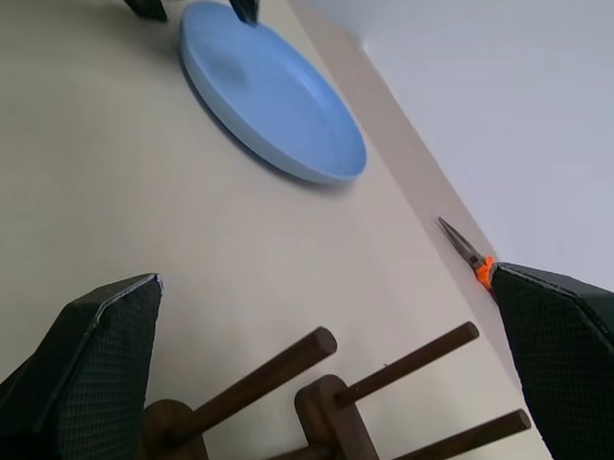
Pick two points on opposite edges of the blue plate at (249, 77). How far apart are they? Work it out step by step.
Real size ≈ 18.1 cm
Opposite edges: (184, 12), (351, 179)
Apparent size = √((351 - 184)² + (179 - 12)²) = 236 px
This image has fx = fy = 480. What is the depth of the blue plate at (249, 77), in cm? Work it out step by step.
Depth = focal length · real size / apparent size = 480 · 18.1 / 236 = 36.8 cm
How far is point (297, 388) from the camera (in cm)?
24.6
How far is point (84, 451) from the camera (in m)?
0.06
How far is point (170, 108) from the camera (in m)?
0.31
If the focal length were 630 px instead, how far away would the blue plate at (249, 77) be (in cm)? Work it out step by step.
Depth = focal length · real size / apparent size = 630 · 18.1 / 236 = 48.3 cm
